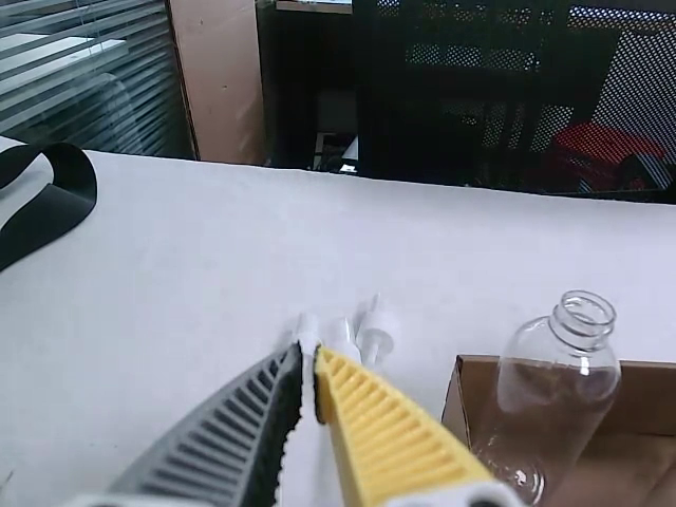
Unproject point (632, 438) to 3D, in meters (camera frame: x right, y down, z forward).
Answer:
(0.158, 0.098, 0.257)

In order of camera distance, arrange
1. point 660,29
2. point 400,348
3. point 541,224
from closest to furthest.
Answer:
1. point 400,348
2. point 541,224
3. point 660,29

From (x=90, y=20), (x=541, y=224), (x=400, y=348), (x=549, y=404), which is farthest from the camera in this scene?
(x=90, y=20)

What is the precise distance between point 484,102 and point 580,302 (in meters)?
0.562

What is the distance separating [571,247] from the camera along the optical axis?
0.397m

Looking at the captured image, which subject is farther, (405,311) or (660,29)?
(660,29)

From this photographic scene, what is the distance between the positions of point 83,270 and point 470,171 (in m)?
0.571

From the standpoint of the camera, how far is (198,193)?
476 millimetres

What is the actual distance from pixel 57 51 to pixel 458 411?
1.293 metres

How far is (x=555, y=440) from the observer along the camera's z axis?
0.651ft

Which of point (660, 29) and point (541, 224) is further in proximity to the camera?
point (660, 29)

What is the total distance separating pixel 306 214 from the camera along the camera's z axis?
1.462 feet

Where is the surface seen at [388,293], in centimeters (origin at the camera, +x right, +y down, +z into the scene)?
(3.8, 2.8, 36.0)

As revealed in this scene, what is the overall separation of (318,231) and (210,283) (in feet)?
0.354

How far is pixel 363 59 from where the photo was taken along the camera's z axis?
68.1cm

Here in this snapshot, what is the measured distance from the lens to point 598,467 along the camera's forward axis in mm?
247

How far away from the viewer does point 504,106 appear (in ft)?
2.202

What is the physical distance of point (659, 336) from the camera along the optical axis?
317mm

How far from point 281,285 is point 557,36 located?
49.2 centimetres

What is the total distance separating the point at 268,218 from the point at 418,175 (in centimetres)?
40.5

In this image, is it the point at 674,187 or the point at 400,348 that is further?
the point at 674,187

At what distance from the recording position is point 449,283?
0.369 metres

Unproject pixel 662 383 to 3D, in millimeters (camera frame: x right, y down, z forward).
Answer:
(157, 62, 231)
